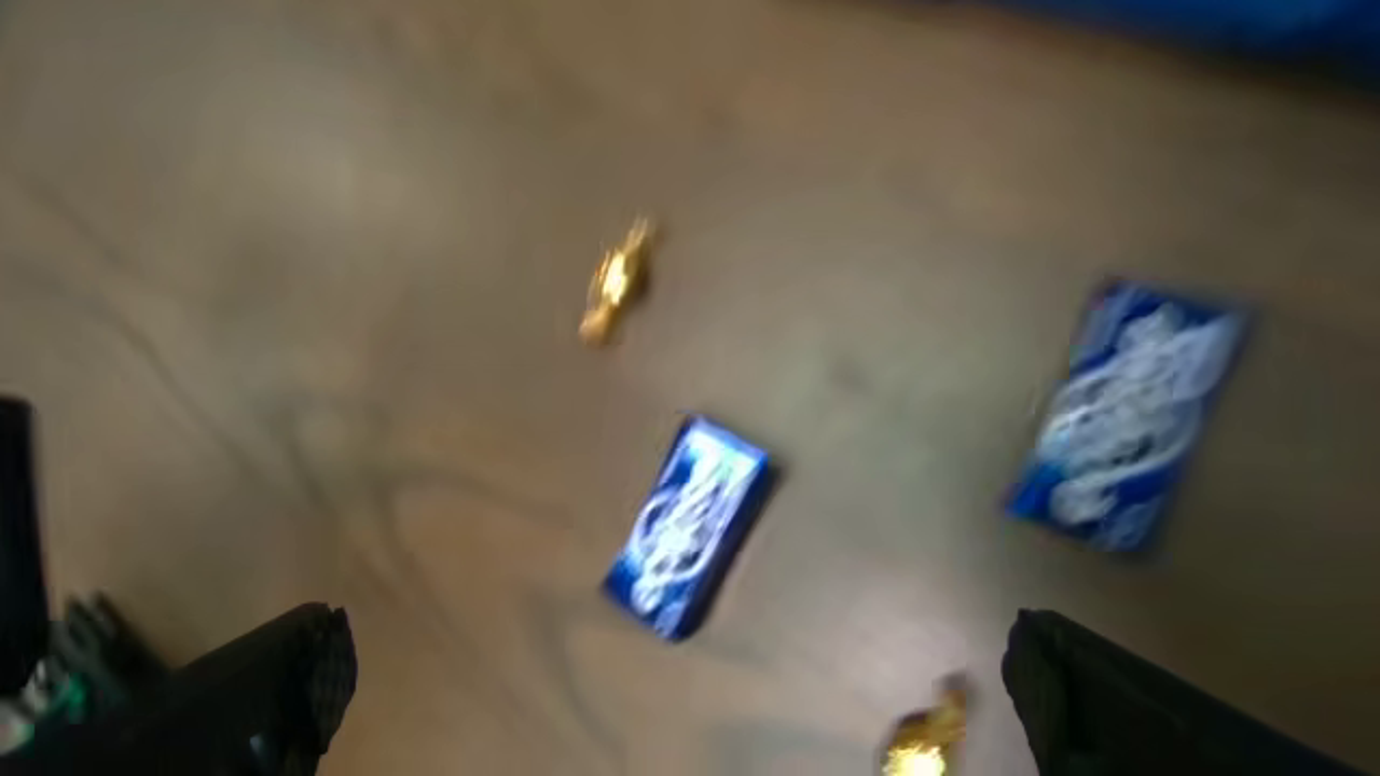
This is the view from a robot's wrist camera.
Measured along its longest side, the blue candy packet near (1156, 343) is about 7.5 centimeters.
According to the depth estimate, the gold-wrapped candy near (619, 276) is 29.0 centimeters from the camera.
